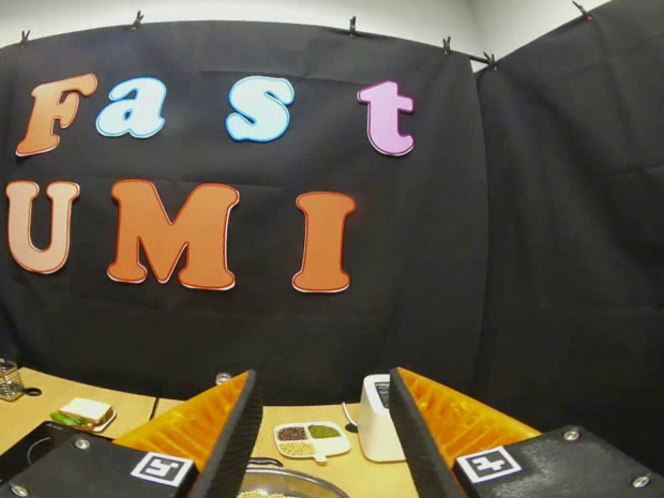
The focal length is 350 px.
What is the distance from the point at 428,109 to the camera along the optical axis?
109.5 cm

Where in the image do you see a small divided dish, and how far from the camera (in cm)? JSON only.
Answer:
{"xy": [311, 439], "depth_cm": 65.0}

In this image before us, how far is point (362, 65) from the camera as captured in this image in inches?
40.62

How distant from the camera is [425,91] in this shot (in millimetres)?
1103

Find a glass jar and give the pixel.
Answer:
(4, 379)

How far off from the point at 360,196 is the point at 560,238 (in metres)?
0.622

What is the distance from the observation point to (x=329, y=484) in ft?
1.475

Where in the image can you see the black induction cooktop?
[31,452]

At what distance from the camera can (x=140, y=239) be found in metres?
0.809

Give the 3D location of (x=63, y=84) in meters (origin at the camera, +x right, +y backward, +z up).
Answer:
(-0.898, -0.753, 0.605)

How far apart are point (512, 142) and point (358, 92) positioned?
56.8 centimetres

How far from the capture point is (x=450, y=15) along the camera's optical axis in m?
1.526

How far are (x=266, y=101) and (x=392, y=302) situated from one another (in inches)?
31.30

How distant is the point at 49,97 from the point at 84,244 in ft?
1.986

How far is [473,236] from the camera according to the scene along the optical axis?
109.2 cm

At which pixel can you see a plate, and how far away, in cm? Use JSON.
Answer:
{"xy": [107, 424], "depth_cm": 56.3}

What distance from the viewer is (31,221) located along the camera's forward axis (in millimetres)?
724

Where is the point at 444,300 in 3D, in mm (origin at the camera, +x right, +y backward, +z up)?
(365, -1059, -192)

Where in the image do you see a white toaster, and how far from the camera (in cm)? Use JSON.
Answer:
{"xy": [372, 418], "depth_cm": 58.6}
